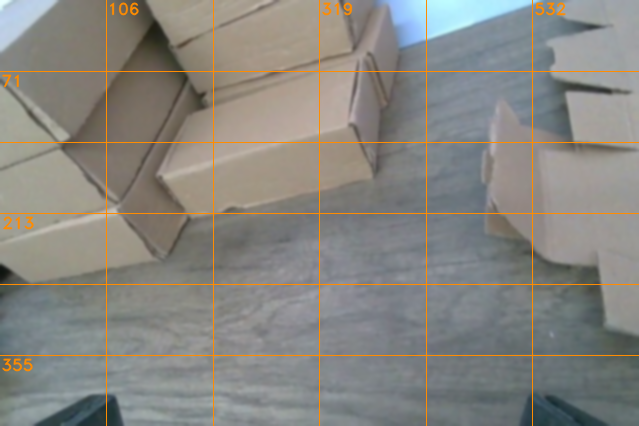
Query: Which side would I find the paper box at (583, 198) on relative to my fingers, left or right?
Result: Right, as far as I can tell.
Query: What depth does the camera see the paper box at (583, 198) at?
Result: The paper box at (583, 198) sits about 236 mm away.
